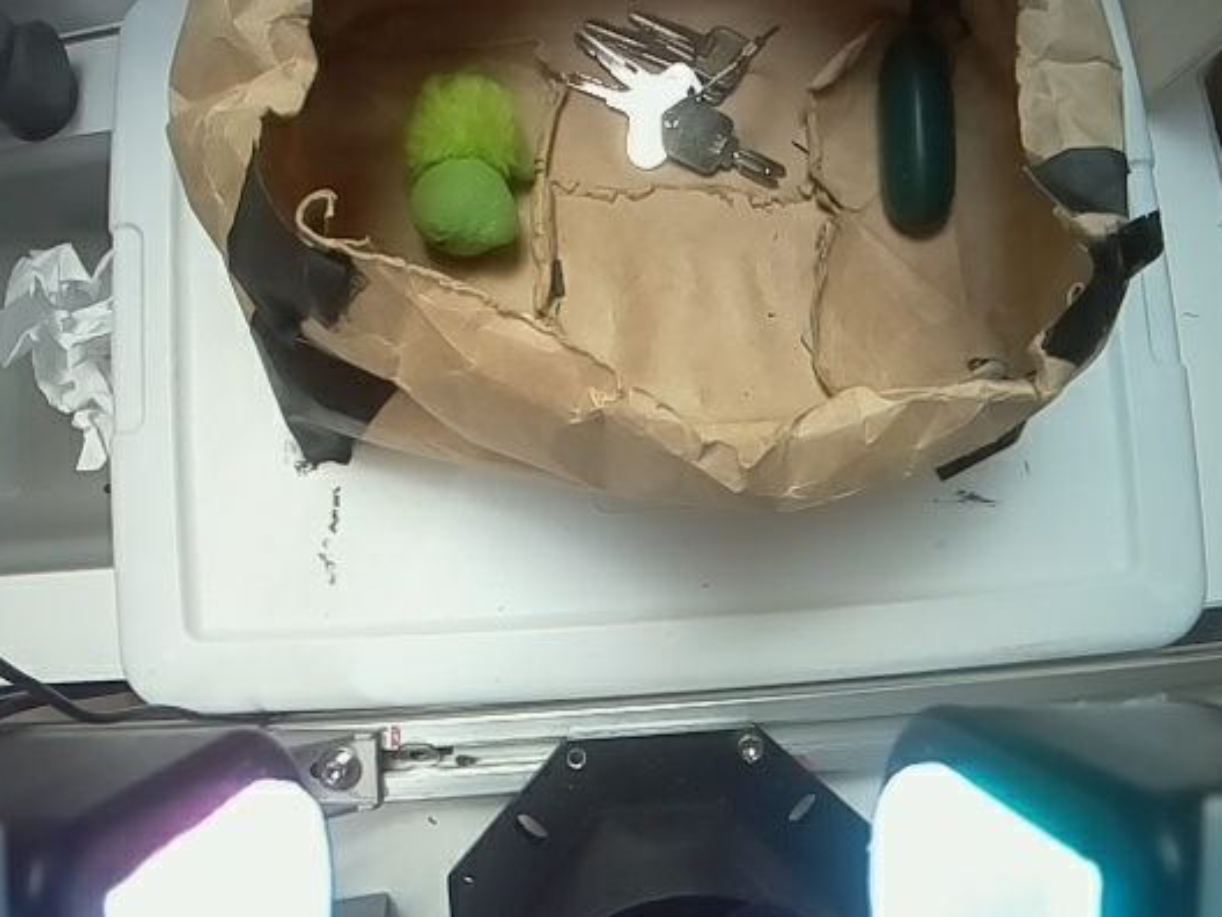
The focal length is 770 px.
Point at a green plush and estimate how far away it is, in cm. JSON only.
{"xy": [464, 137], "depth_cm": 25.9}
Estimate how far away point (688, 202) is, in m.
0.293
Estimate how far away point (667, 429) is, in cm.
17.7
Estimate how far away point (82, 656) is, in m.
0.291
